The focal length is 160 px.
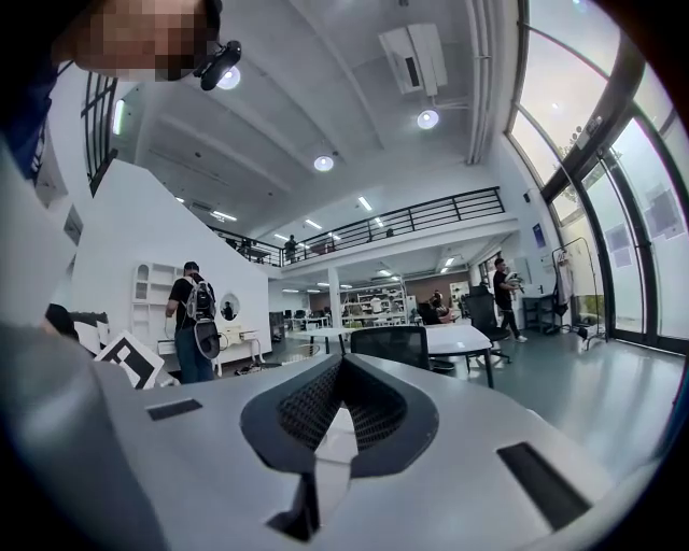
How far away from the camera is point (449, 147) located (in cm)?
353.1

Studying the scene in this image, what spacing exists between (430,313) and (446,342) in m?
1.840

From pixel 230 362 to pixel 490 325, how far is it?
15.050ft

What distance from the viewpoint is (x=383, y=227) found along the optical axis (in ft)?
15.530

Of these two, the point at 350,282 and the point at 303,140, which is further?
the point at 350,282

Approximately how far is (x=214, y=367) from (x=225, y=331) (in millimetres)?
691

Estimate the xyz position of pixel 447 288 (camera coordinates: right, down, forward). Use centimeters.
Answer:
(415.0, 62.8, 597.1)

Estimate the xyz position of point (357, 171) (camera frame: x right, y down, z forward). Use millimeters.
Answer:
(418, -3388, 4870)

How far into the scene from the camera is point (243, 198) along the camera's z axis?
5.739m

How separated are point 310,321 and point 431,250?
5.433 meters

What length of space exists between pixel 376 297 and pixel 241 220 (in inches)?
279.63

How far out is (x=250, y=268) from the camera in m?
3.546

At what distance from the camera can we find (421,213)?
13.328 ft

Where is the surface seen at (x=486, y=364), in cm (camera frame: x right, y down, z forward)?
(105.5, 68.2, 89.5)

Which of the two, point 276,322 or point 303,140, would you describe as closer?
point 303,140

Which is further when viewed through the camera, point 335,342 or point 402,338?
point 335,342

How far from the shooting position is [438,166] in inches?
150.40

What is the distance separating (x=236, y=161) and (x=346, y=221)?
15.481 feet

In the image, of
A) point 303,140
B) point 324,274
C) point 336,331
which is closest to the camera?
point 336,331

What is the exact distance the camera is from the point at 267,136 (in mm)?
3676

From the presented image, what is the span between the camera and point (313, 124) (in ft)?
11.830

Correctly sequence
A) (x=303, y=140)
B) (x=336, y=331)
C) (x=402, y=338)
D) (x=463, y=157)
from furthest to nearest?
(x=303, y=140) → (x=463, y=157) → (x=336, y=331) → (x=402, y=338)

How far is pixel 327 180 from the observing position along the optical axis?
5.319 meters
